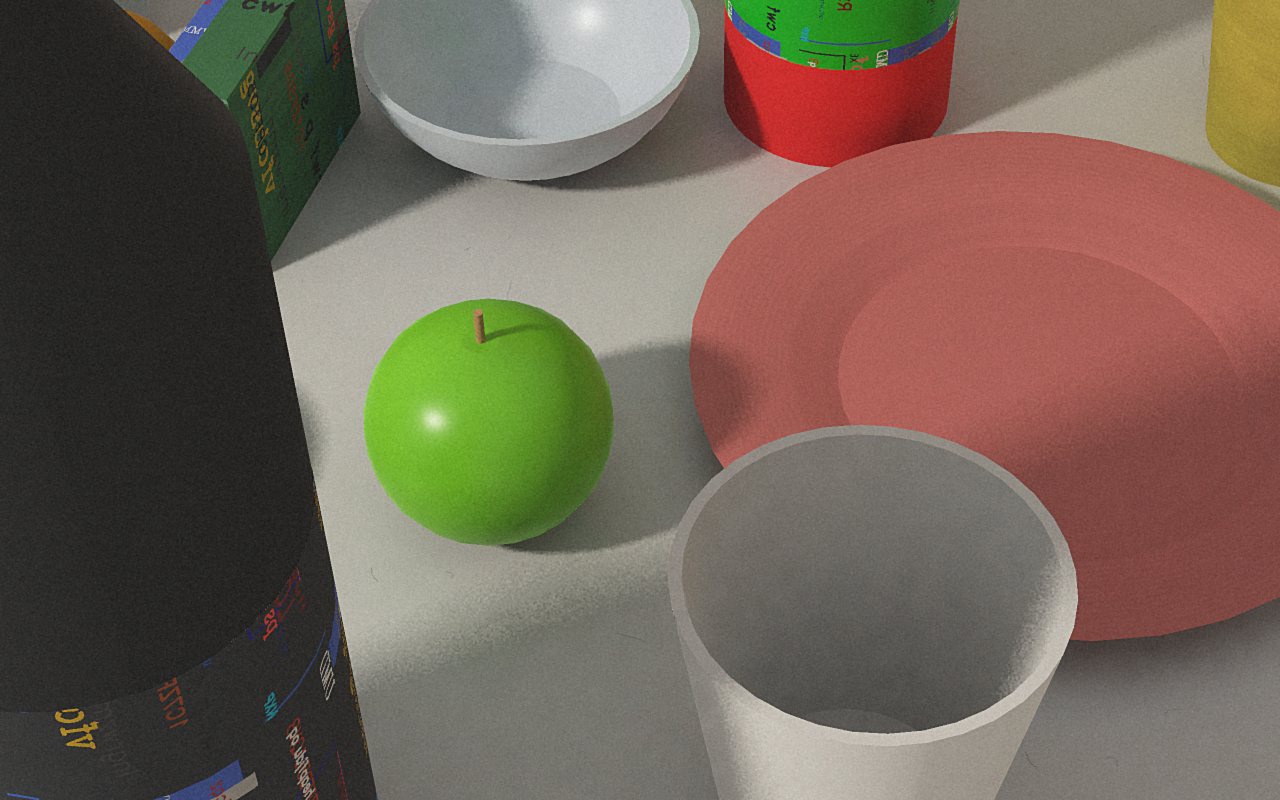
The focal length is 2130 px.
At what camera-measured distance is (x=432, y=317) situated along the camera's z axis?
22.41 inches

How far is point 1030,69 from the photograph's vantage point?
729mm

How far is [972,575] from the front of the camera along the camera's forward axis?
19.66 inches

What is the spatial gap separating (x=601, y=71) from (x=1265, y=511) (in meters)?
0.274

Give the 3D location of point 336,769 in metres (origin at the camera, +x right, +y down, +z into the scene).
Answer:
(-0.062, 0.075, 0.432)

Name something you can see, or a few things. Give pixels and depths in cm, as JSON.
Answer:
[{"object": "bowl", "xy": [526, 77], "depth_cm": 72.5}, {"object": "cup", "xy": [868, 617], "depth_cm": 52.4}]

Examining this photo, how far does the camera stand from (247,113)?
24.79 inches

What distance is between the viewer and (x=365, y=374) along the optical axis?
636 mm

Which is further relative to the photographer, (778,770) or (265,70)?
(265,70)

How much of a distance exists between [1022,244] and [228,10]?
0.254m

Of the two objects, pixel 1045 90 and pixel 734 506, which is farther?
pixel 1045 90

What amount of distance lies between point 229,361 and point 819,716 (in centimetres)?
24.7

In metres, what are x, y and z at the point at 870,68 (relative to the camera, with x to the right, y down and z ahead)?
(0.072, -0.104, 0.667)

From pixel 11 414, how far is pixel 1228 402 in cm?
40.0

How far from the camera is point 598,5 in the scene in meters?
0.726

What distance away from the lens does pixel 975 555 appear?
19.51 inches

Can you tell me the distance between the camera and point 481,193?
0.691 meters

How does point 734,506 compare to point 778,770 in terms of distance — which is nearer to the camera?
point 778,770
